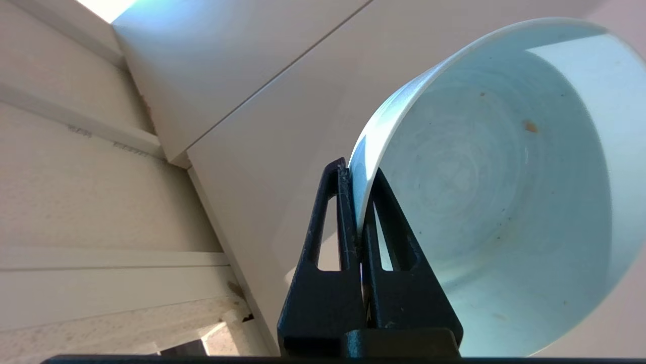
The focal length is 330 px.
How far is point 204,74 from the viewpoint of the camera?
0.52 m

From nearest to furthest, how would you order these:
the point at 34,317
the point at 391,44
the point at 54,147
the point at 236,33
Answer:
the point at 34,317
the point at 54,147
the point at 391,44
the point at 236,33

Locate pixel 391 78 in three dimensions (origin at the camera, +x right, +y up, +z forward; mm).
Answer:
(85, 137, 412)

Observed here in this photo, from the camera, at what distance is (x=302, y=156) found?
0.43 m

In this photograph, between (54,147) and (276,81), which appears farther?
(276,81)

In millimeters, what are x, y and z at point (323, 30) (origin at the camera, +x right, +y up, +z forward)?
(-1, 221, 462)

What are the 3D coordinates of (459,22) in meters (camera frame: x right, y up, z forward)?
(0.167, 0.202, 0.400)

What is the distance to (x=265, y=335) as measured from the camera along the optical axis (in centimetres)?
38.5

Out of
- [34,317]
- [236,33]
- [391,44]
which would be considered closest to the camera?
[34,317]

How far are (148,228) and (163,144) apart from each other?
17.1cm

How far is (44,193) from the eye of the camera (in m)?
0.30

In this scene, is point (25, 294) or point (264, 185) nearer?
point (25, 294)

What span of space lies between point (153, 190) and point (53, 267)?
0.619 ft

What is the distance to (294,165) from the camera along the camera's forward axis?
42.7 cm

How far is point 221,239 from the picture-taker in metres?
0.44

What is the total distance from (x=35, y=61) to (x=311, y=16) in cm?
35.7

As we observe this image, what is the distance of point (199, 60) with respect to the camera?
530 millimetres

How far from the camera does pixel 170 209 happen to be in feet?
1.49

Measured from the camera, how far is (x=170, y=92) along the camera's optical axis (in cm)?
53.3

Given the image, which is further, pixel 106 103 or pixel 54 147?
pixel 106 103

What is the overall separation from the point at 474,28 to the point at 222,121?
1.170 ft

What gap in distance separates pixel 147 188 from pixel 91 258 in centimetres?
15.3

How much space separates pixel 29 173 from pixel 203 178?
196mm
